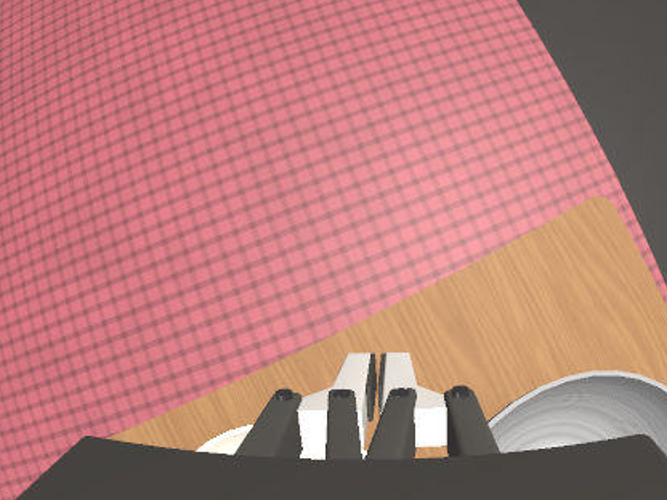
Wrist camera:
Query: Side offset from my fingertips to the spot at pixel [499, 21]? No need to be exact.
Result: 92 mm right, approximately.
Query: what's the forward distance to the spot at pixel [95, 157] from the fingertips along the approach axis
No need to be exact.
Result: 200 mm in the pointing direction.
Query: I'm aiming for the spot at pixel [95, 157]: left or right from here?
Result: Left, that's it.
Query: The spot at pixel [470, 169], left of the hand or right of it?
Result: For the spot at pixel [470, 169], it's right.
